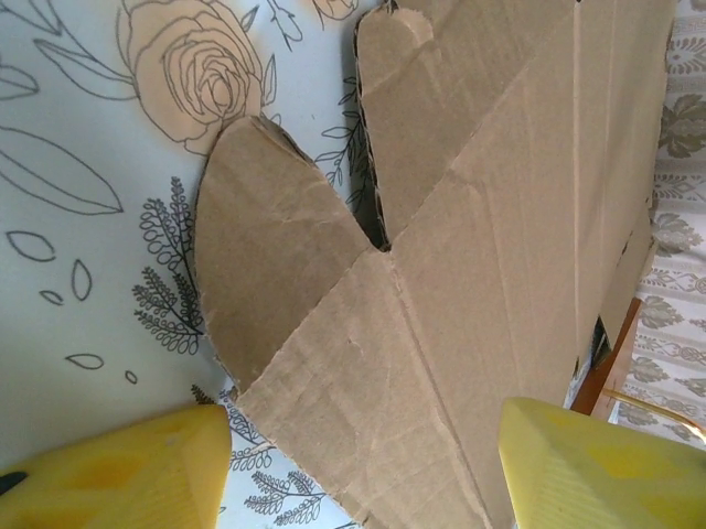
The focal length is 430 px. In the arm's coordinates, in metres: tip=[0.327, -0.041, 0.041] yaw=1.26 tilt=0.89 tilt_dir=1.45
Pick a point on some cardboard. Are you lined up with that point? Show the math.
Cardboard: pixel (376, 360)
Going straight down, the gripper lands at: (310, 394)
Offset right in the image ≈ 0.025 m
Offset up in the image ≈ -0.002 m
Image right, in the arm's axes = (cos(yaw), sin(yaw)) = (cos(1.26), sin(1.26)) = (0.306, 0.952)
Image up, in the arm's axes = (-sin(yaw), cos(yaw)) = (-0.952, 0.306)
Move = offset right * image right + offset up * image up = 0.025 * (0.306, 0.952) + (-0.002) * (-0.952, 0.306) = (0.010, 0.023) m
Target = tip + move = (0.327, -0.041) + (0.010, 0.023) = (0.337, -0.018) m
Distance to move = sqrt(0.010^2 + 0.023^2) = 0.025 m
Lined up (within 0.02 m)? 0.025 >= 0.02, so no
